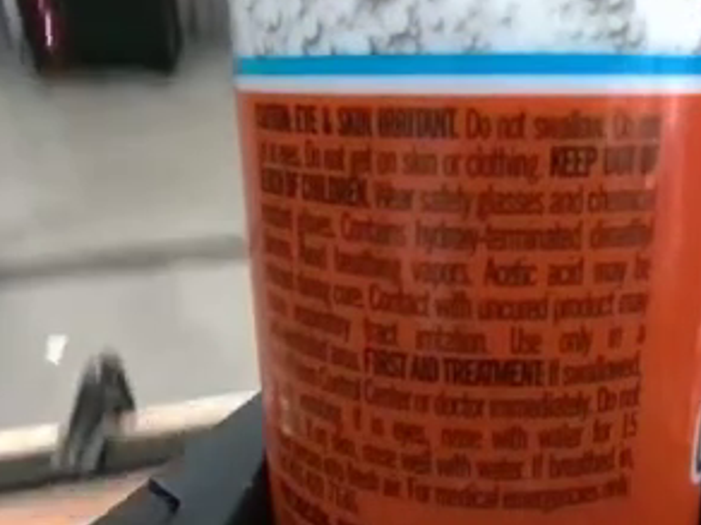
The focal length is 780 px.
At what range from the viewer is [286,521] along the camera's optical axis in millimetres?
70

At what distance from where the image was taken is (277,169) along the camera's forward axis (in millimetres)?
65

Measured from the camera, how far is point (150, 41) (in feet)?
9.08

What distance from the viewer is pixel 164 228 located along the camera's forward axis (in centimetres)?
210.2

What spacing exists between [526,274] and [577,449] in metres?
0.01

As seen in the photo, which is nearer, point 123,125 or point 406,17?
point 406,17

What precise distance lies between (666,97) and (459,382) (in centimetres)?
2.6

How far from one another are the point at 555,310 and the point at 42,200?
229.3cm

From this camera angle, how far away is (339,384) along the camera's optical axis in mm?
64

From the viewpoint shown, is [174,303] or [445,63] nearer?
[445,63]

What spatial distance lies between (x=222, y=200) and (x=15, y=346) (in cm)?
69.7

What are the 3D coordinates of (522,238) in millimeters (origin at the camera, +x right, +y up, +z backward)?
(13, 2, -56)

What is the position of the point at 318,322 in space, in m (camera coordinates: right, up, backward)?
(-0.003, -0.005, -0.065)

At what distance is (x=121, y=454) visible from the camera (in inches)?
17.24

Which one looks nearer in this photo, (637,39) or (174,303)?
(637,39)

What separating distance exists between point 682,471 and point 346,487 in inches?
1.16

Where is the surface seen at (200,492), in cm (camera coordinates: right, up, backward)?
(-1.4, -2.2, -7.4)

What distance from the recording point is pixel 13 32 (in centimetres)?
287.3

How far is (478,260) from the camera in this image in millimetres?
57

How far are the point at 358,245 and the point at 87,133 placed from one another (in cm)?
255.2

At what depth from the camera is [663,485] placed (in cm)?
6.3
